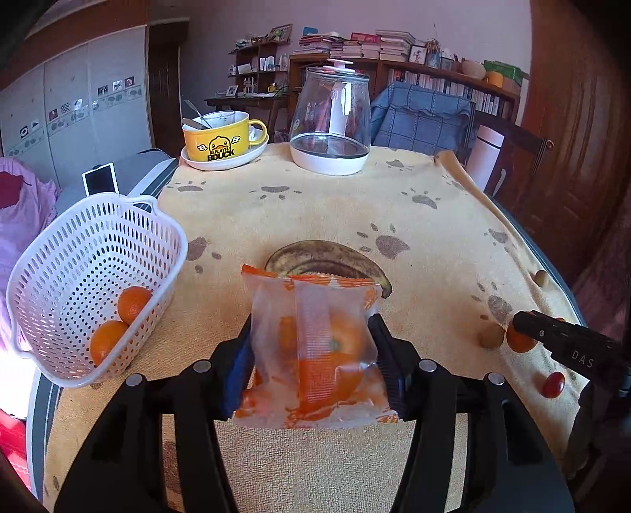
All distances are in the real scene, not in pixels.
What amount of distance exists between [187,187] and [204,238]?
0.146m

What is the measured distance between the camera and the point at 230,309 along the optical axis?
20.0 centimetres

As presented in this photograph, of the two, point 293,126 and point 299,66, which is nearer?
point 293,126

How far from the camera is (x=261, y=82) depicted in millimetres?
1886

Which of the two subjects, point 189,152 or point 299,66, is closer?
point 189,152

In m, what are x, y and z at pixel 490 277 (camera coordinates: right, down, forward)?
(0.229, 0.024, 0.254)

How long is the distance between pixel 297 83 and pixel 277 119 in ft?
1.184

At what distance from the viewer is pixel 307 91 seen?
1.093 feet

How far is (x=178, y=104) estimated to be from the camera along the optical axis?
12.519 ft

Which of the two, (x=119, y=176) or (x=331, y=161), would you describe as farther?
(x=119, y=176)

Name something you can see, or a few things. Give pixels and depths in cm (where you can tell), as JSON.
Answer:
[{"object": "spotted banana", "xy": [327, 258], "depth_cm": 22.3}, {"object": "small red tomato", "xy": [551, 384]}, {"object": "saucer", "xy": [226, 162], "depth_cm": 37.6}, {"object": "white basket", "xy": [90, 283]}, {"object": "glass kettle", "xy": [331, 126]}]

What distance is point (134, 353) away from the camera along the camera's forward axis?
5.49 inches

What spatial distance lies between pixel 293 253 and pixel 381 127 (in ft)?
3.884

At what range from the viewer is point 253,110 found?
7.767ft

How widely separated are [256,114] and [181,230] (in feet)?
8.966

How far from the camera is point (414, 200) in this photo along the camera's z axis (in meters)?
0.360

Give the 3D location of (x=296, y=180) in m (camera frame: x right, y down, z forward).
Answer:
(-0.027, -0.125, 0.377)

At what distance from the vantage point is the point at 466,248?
291mm
